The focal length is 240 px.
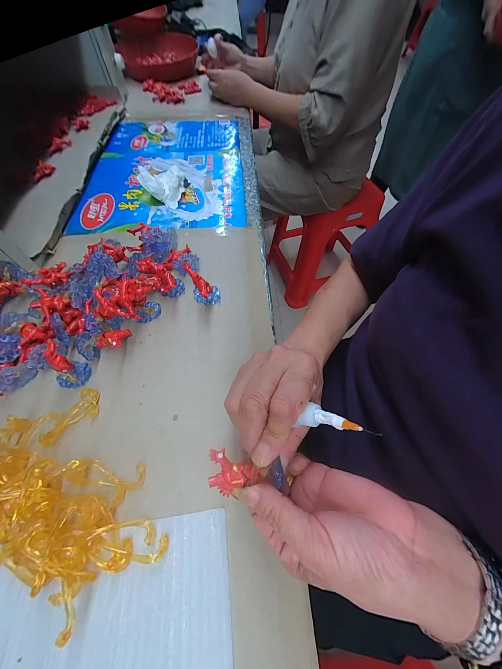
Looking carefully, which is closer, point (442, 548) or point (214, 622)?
point (442, 548)

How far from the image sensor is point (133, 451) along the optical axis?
0.794 feet

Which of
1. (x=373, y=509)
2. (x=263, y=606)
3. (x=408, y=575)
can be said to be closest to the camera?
(x=408, y=575)

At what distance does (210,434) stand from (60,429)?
0.15m

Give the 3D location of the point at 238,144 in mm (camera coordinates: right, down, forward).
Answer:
(-29, -427, 549)

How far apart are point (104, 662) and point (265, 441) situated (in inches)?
7.58

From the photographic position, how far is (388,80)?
592 millimetres

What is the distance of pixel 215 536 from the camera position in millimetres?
209

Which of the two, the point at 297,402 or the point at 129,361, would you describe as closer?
the point at 297,402

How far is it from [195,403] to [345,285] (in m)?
0.25

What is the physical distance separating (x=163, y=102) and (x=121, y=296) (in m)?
0.69

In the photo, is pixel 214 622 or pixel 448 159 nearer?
pixel 214 622

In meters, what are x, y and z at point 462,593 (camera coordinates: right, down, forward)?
(0.122, 0.150, 0.142)

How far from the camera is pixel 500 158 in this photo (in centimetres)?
15.9

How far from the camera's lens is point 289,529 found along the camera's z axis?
6.11 inches

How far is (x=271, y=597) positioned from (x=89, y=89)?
3.146 feet

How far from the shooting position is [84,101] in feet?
1.93

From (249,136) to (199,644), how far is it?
79.5cm

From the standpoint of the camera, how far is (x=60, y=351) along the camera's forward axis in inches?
11.40

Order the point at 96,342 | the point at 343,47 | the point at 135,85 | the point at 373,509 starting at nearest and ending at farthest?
the point at 373,509, the point at 96,342, the point at 343,47, the point at 135,85

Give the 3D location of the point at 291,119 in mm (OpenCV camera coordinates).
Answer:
(101, -533, 608)

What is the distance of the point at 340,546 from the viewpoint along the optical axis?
14.5 cm

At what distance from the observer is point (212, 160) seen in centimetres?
50.0
